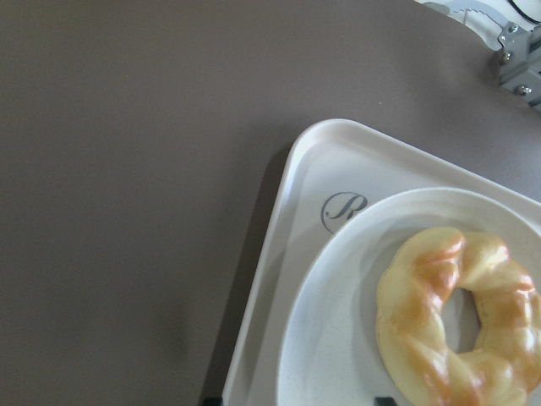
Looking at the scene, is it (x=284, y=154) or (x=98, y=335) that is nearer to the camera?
(x=98, y=335)

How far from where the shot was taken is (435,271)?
188mm

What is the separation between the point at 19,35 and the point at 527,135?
32.7 cm

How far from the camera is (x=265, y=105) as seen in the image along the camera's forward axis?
0.225m

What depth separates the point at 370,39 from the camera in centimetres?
26.1

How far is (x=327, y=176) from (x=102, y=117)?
122mm

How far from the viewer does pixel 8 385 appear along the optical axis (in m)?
0.158

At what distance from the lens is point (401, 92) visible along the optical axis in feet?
0.850

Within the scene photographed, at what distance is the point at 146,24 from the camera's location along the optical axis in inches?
8.37

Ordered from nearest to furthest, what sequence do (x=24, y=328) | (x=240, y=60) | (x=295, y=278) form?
(x=24, y=328)
(x=295, y=278)
(x=240, y=60)

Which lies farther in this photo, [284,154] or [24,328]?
[284,154]

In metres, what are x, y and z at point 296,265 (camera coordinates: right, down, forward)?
(0.013, 0.031, 0.205)

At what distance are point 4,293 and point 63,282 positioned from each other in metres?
0.023

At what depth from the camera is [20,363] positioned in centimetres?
16.2

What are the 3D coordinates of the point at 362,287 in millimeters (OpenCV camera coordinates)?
(47, 42, 203)

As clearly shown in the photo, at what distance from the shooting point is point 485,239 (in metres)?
0.207

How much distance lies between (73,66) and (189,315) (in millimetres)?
136

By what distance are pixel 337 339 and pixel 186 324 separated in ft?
0.242

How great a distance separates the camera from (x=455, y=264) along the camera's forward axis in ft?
0.636

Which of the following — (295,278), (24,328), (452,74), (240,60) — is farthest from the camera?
(452,74)

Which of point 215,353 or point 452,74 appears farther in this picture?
point 452,74

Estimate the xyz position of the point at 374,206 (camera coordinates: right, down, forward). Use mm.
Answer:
(53, 1, 201)

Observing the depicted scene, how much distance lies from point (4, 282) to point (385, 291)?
0.172m
